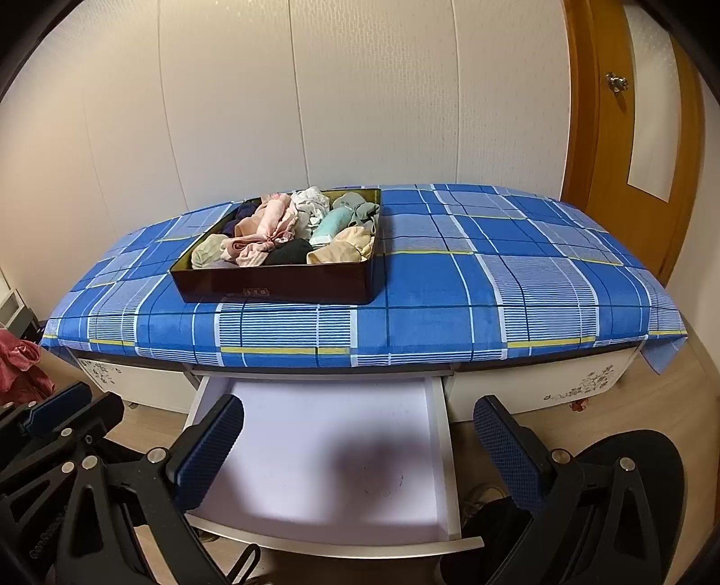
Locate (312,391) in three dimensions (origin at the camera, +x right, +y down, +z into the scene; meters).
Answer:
(-0.104, 0.178, 0.590)

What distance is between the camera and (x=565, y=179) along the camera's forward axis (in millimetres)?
578

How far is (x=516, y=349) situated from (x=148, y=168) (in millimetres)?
1000

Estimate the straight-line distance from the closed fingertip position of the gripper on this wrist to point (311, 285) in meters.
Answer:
0.195

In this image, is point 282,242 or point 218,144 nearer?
point 282,242

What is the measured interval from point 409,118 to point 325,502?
82.6 cm

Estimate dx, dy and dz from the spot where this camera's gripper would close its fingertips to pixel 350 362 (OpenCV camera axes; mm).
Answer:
(-11, 21, 178)

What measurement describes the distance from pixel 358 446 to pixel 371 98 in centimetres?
75.3

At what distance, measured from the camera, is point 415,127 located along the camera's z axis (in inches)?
21.42

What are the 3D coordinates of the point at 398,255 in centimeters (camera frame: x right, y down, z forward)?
(5.6, -7.8, 38.1)

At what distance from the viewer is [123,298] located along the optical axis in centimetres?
37.1

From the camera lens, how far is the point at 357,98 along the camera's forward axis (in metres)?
0.500

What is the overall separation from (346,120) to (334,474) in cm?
75.6

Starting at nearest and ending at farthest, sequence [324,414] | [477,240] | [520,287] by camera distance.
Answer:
[520,287] → [477,240] → [324,414]

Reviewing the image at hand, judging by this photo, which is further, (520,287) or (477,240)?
(477,240)

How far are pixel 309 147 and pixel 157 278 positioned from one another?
45.8 centimetres

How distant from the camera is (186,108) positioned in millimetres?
474

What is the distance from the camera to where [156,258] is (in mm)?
471

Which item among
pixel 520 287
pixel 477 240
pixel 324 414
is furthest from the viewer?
pixel 324 414

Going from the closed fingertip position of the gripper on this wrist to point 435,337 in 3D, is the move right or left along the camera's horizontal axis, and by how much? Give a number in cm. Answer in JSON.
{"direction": "right", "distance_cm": 8.4}

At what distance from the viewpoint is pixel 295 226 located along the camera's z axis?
0.404m

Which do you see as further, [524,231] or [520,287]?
[524,231]

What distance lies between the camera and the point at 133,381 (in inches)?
21.24

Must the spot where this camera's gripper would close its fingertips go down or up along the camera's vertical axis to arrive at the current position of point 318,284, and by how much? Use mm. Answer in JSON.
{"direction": "up", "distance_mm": 66}

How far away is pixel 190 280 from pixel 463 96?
684 millimetres

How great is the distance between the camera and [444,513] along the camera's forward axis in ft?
1.123

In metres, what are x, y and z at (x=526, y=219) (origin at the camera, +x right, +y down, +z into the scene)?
(0.351, -0.192, 0.479)
